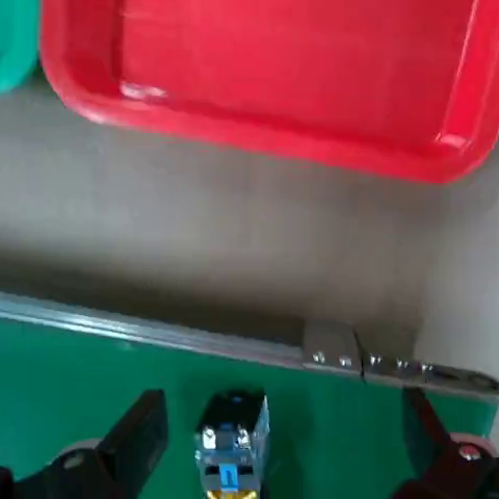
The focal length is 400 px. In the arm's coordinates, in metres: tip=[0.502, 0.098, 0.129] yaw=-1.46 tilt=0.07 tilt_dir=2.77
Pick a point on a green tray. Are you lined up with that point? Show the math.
Green tray: pixel (7, 23)
Where the gripper would land: (304, 297)
Offset right in the picture ≈ -0.179 m
Offset up in the picture ≈ 0.178 m
Picture right, in the arm's axes = (cos(yaw), sin(yaw)) = (cos(-1.46), sin(-1.46)) = (0.111, -0.994)
Picture up, in the arm's axes = (-sin(yaw), cos(yaw)) = (0.994, 0.111)
Move = offset right * picture right + offset up * picture up = -0.179 * (0.111, -0.994) + 0.178 * (0.994, 0.111) = (0.157, 0.198) m
Goal = tip + move = (0.502, 0.098) + (0.157, 0.198) = (0.659, 0.296) m
Length of the move = sqrt(0.157^2 + 0.198^2) = 0.253 m
Lined up (within 0.02 m)? 0.253 >= 0.02, so no
